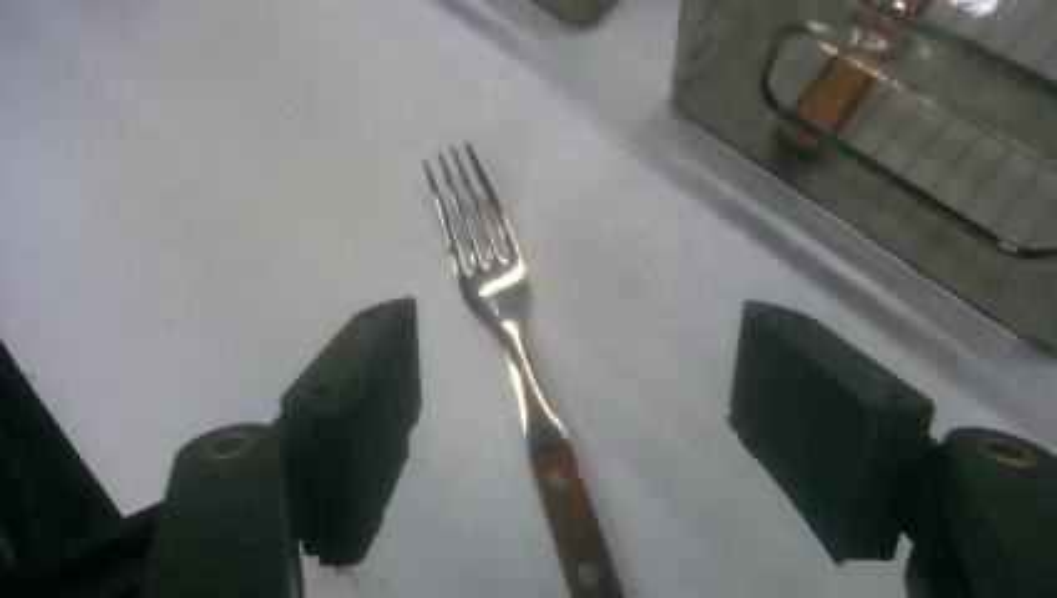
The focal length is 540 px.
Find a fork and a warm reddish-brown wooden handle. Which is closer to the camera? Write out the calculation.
Fork: at (479, 235), depth ≈ 19.7 cm
Warm reddish-brown wooden handle: at (592, 564), depth ≈ 15.4 cm
Depths: 15.4 < 19.7
Closer to the camera: warm reddish-brown wooden handle
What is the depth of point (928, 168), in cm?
17.8
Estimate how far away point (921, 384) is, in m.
0.162
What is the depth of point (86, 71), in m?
0.252
